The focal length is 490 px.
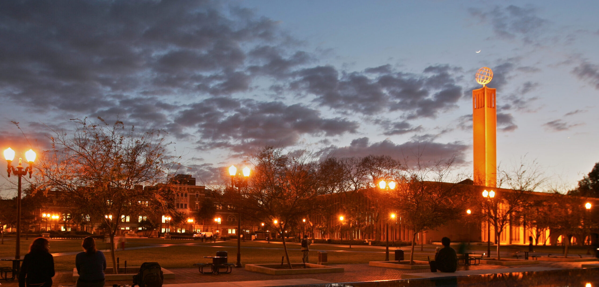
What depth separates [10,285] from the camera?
1466 centimetres

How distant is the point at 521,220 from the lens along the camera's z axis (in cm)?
3341

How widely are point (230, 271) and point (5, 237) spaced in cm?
7366

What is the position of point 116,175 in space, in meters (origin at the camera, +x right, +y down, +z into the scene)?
(-5.84, 1.03, 15.60)

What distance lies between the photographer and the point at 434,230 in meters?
60.9

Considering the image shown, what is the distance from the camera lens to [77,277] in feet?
52.3

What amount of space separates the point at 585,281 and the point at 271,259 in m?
17.3

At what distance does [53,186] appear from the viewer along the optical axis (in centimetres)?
1611

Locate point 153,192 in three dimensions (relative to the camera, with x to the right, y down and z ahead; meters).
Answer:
(-4.98, 1.66, 16.64)

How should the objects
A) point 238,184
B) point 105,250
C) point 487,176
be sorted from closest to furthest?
1. point 238,184
2. point 105,250
3. point 487,176

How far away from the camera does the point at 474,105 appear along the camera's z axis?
249 ft

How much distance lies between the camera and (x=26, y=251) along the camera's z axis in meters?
34.6

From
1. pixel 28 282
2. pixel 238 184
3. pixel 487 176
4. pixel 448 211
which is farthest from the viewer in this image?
pixel 487 176

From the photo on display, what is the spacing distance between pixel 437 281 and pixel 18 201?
14.1 metres

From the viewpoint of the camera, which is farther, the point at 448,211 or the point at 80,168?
the point at 448,211

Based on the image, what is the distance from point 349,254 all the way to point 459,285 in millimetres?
21616

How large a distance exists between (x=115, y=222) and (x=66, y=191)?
3248 mm

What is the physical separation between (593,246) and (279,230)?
33.9 meters

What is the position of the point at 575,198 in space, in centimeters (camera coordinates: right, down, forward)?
(1859, 370, 3300)

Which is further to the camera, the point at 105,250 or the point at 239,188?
the point at 105,250

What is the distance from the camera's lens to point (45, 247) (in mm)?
8867

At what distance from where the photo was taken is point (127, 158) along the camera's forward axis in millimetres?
16844

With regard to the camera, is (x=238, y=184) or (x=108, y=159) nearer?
(x=108, y=159)
